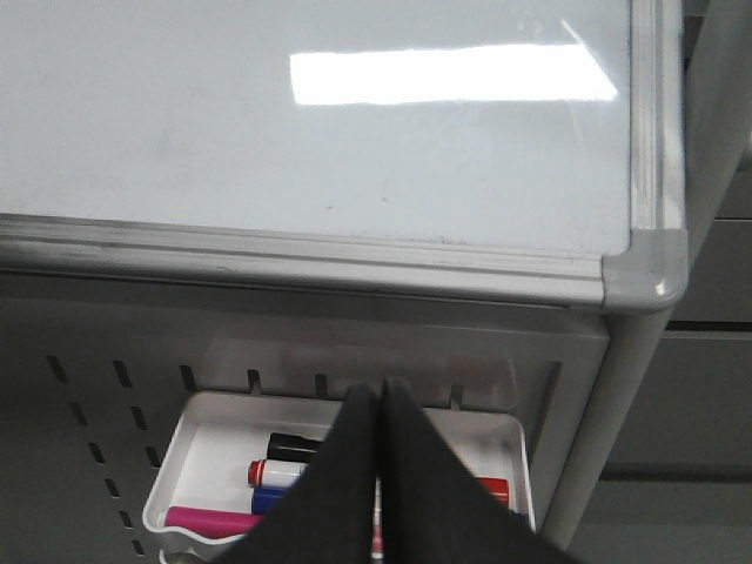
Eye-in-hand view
In the pointing direction, the distance still to close between the jaws and the small white tray at (x=205, y=454) is 18cm.
The lateral offset of the small white tray at (x=205, y=454) from the gripper fingertips is 10cm to the left.
Pointing the TCP at the small white tray at (x=205, y=454) means moving it in the image down.
